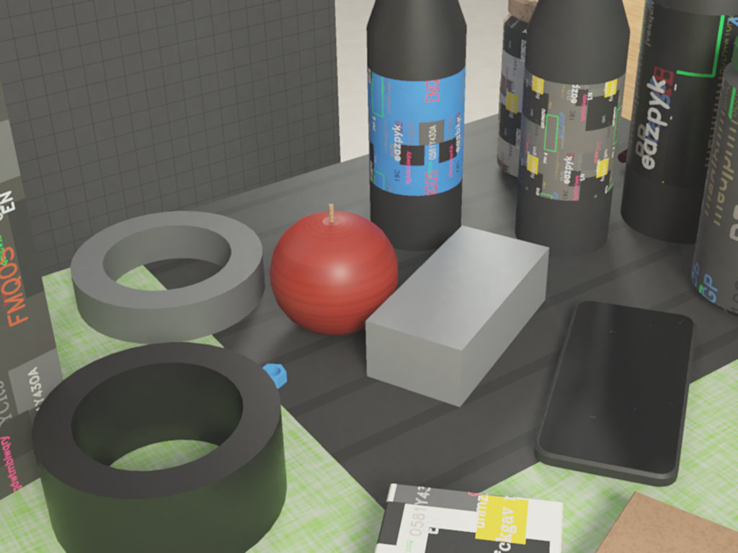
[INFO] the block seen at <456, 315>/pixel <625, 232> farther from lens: pixel <625, 232>
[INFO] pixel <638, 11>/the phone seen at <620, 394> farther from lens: pixel <638, 11>
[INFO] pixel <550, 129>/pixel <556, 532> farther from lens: pixel <550, 129>
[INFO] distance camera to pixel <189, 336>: 61.5 centimetres
